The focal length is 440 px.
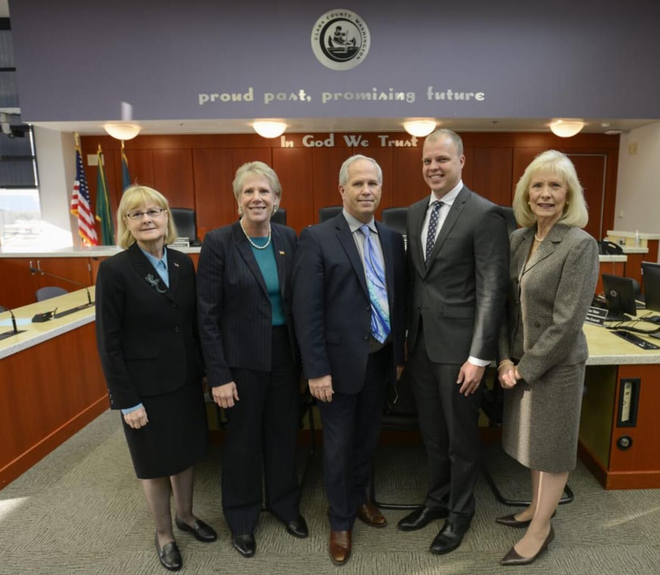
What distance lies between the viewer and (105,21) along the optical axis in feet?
17.3

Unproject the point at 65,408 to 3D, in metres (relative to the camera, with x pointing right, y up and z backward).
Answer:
(-1.80, -0.83, -2.99)

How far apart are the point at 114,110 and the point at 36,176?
3321 millimetres

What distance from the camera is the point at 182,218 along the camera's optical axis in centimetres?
629

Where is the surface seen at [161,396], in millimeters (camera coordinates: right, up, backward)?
(-648, -420, -1687)

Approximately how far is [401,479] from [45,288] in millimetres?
3567

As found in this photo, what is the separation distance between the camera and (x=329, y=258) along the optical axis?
5.43 feet

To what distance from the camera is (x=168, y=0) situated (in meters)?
5.22

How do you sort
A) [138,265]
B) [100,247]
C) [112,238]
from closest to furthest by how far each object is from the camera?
[138,265] → [100,247] → [112,238]

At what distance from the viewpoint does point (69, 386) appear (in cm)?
303

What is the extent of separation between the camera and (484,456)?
2633 mm

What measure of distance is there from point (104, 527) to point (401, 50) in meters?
5.61

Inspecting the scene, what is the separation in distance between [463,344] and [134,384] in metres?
1.26

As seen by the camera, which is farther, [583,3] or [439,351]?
[583,3]

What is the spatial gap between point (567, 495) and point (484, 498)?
1.37 ft

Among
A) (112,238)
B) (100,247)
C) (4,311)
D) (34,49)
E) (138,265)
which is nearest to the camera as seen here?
(138,265)

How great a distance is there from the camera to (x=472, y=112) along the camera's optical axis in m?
5.59

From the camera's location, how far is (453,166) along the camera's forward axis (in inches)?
66.2

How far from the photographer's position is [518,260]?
1728mm

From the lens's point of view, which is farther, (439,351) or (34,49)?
(34,49)

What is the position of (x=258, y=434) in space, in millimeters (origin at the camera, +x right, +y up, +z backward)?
(-308, -633, -1883)

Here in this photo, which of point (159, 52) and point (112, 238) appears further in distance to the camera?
point (112, 238)

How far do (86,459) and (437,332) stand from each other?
2.36 m
